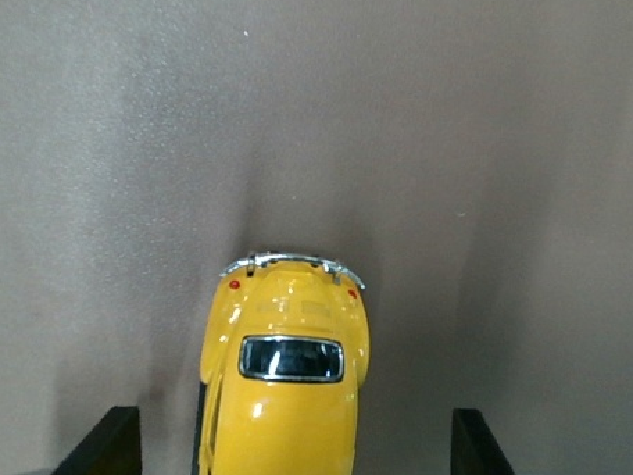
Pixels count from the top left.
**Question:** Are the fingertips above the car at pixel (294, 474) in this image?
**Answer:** yes

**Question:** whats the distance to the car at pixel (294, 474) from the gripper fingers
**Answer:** 36mm

